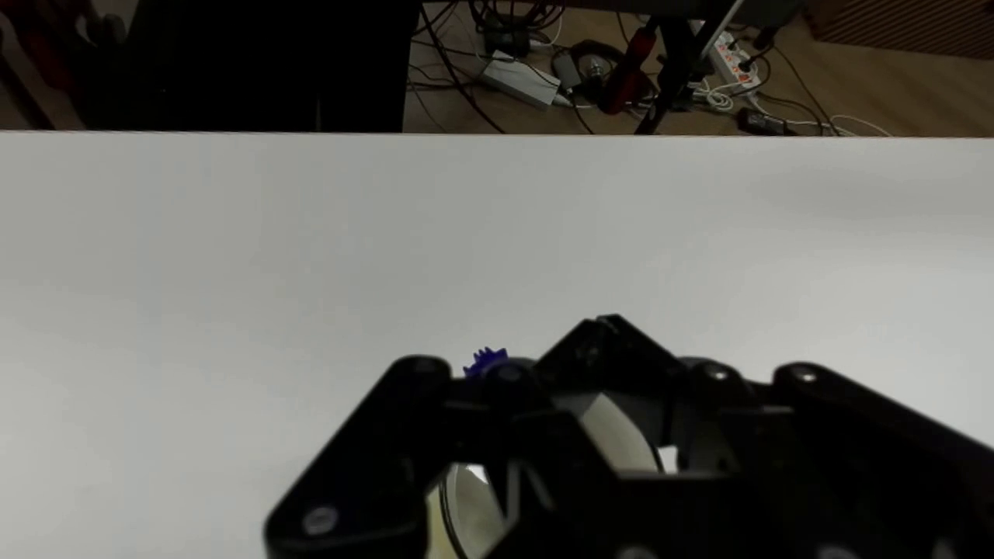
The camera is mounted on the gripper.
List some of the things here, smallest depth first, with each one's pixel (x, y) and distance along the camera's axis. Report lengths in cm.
white power adapter: [517, 79], 142.9 cm
black power adapter: [516, 43], 145.5 cm
black power adapter: [750, 121], 159.9 cm
white cable: [720, 102], 162.0 cm
white power strip: [725, 59], 166.5 cm

